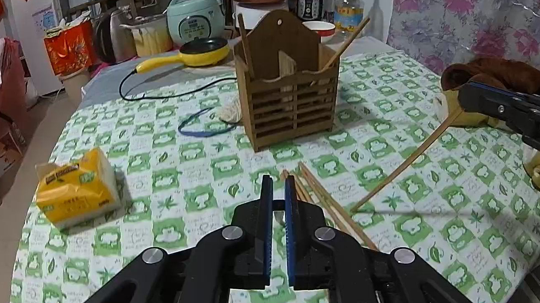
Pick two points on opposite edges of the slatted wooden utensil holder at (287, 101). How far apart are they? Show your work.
Physical span ~ 19.9 cm
Edges: (279, 10), (297, 137)
Span in the image = sqrt((297 - 279)**2 + (137 - 10)**2) = 128 px
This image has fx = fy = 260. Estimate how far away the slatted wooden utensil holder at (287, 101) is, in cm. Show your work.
Depth = focal length * physical span / span in the image = 260 * 19.9 / 128 = 40.4 cm
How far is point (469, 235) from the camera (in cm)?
23.7
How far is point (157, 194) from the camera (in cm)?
32.0
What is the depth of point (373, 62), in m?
0.673
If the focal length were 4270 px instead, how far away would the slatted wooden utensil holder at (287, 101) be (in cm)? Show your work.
Depth = focal length * physical span / span in the image = 4270 * 19.9 / 128 = 663.9 cm
